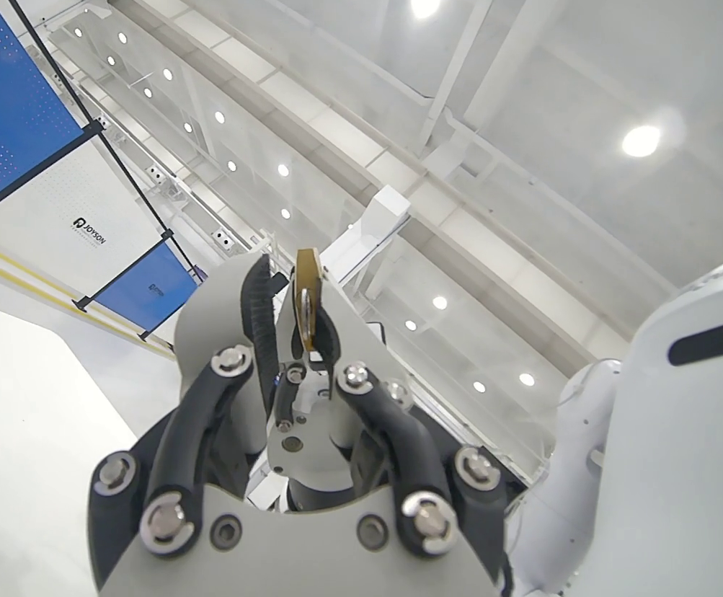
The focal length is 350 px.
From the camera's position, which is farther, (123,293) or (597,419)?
(123,293)

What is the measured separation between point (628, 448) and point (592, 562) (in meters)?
0.089

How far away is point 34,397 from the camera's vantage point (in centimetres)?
39.8

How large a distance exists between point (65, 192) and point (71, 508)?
2.644 m

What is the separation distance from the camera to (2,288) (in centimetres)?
176.3

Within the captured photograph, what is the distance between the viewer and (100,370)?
227.6 centimetres

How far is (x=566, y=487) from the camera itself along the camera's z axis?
45.3 centimetres

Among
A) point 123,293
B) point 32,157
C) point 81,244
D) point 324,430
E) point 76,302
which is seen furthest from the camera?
point 123,293

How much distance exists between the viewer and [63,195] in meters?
2.067

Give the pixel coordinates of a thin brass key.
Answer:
(308, 301)

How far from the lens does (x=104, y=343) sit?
8.937 feet

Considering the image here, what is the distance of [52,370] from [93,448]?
0.527 ft

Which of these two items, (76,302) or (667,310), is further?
(76,302)

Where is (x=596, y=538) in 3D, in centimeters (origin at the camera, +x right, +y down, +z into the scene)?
(17.5, 17.8, 26.9)

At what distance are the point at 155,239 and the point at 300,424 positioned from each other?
3.567 metres

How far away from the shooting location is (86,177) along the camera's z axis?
212.8cm

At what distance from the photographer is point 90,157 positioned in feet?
6.740

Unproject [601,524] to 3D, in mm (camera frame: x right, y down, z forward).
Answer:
(180, 169, 272)
